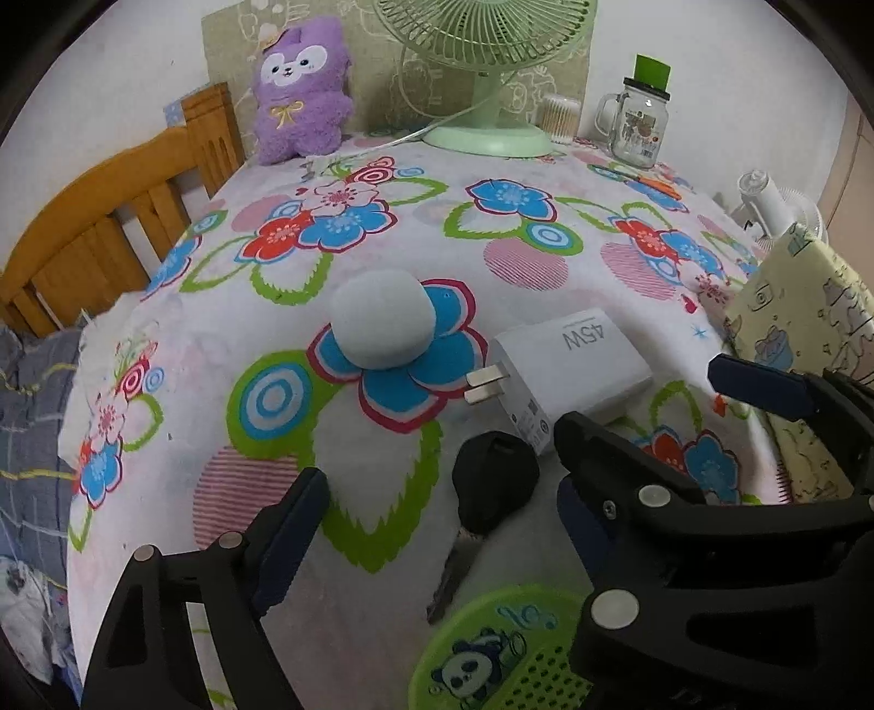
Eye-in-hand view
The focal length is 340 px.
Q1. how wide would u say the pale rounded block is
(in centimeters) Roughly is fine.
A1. 5 cm

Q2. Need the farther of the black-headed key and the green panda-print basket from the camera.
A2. the black-headed key

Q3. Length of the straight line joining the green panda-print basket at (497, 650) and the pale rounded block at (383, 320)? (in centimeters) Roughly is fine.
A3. 13 cm

